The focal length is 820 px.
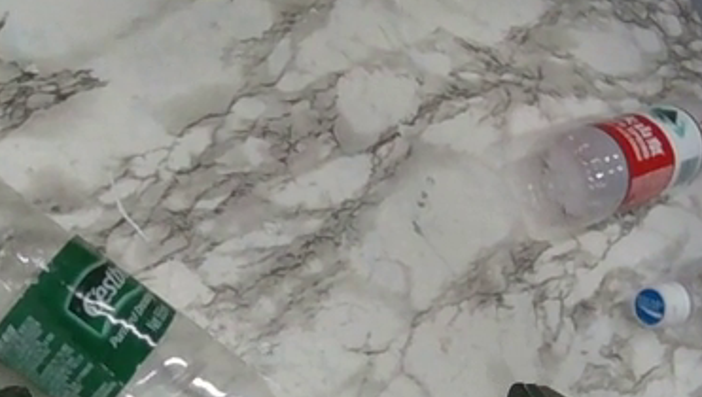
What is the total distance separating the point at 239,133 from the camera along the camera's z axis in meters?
0.47

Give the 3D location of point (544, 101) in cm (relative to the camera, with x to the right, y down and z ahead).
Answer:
(13.8, -6.8, 61.3)

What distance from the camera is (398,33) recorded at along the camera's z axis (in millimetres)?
560

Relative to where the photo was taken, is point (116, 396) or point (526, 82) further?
point (526, 82)

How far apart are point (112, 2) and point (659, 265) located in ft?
1.39

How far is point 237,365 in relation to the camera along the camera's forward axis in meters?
0.36

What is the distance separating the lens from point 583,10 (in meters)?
0.68

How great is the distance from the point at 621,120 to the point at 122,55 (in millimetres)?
324

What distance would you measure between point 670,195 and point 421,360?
0.947ft

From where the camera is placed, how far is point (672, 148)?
56.5 centimetres

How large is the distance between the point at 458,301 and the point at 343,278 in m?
0.08

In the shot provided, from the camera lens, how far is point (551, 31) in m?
0.65

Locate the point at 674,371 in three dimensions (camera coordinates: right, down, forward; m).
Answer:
(0.230, 0.124, 0.584)

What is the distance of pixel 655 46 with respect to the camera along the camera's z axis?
71.2cm

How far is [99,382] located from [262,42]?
248 mm

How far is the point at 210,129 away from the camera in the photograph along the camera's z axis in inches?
18.00

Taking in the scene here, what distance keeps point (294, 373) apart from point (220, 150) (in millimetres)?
129

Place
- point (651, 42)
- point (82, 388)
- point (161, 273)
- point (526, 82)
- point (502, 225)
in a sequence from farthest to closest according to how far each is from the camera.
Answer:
1. point (651, 42)
2. point (526, 82)
3. point (502, 225)
4. point (161, 273)
5. point (82, 388)

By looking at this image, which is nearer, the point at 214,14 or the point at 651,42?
the point at 214,14

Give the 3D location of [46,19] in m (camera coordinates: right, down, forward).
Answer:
(-0.159, -0.092, 0.430)

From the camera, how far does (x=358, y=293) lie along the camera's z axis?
0.47 meters

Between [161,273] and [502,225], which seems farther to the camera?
[502,225]

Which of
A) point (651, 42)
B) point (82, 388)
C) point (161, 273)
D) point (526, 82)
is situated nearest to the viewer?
point (82, 388)
